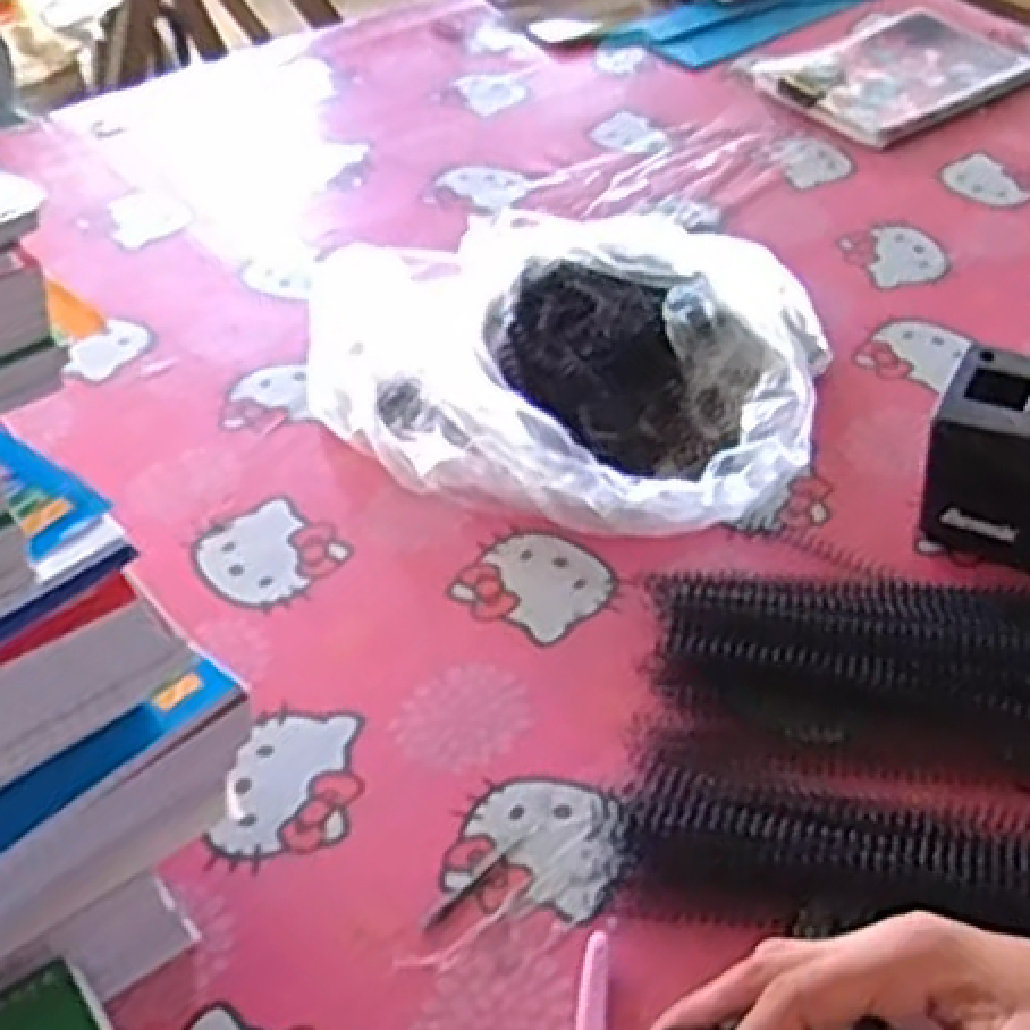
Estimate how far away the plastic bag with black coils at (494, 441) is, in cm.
87.6
